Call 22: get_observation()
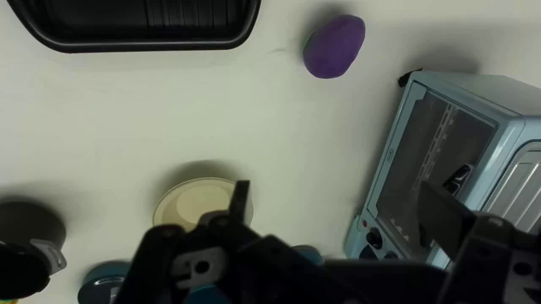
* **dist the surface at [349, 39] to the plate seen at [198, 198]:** 0.33 metres
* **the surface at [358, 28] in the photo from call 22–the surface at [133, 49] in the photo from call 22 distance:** 0.27 metres
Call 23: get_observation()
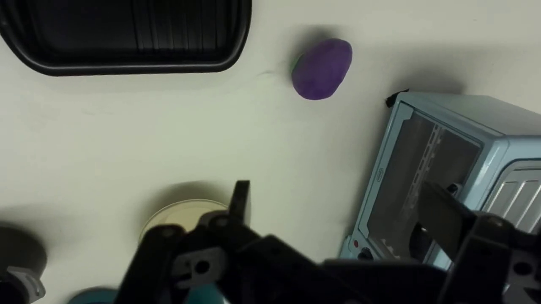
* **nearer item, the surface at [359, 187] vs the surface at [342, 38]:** the surface at [342, 38]
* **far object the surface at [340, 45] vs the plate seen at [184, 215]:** the plate seen at [184, 215]
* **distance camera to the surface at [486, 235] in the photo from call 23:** 0.11 metres
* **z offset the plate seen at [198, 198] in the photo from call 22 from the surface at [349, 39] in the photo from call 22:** 0.13 metres
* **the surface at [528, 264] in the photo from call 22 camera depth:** 0.11 metres
